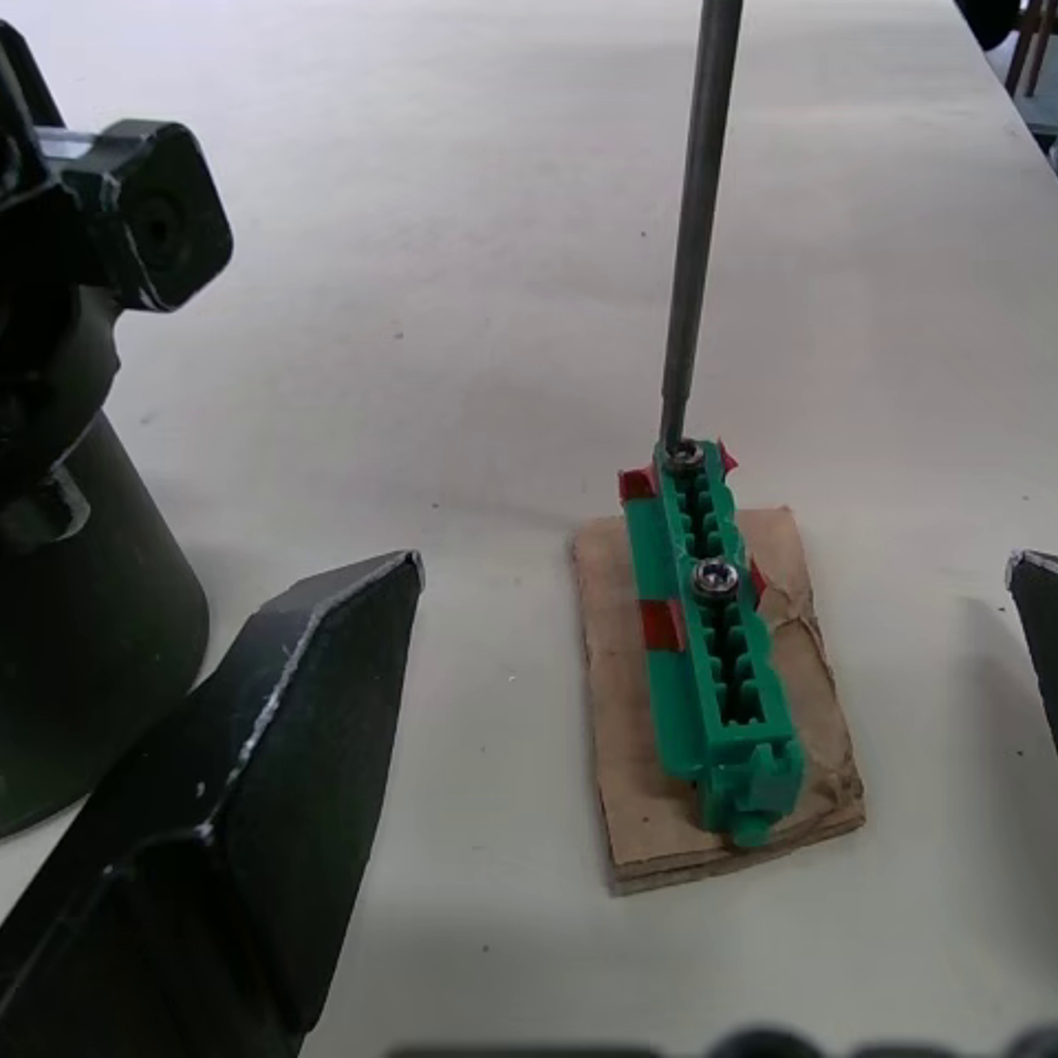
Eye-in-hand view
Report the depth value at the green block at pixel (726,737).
8.2 cm
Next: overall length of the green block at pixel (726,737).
4.6 cm
